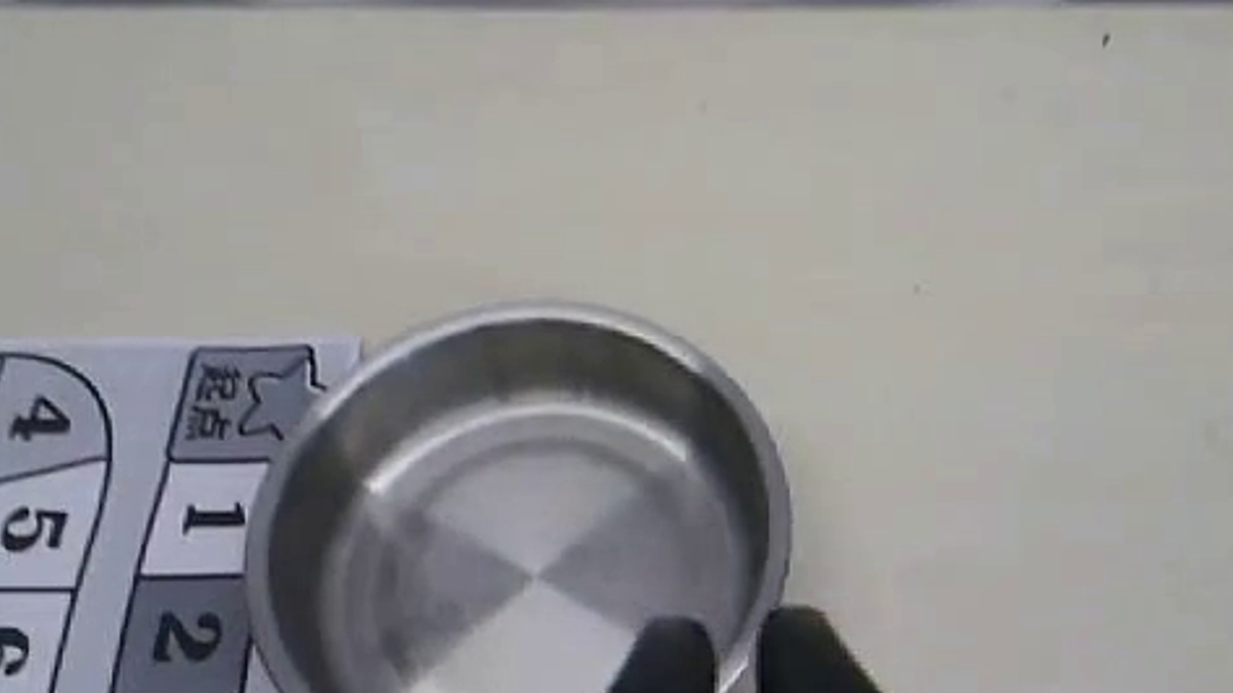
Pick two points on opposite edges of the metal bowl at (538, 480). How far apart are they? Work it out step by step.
True span: about 17.7 cm
Edge pixels: (266, 664), (760, 417)
Span in pixels = sqrt((760 - 266)^2 + (664 - 417)^2) = 552 px
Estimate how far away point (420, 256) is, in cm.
53.6
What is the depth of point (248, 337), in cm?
51.8
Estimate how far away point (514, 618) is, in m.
0.450
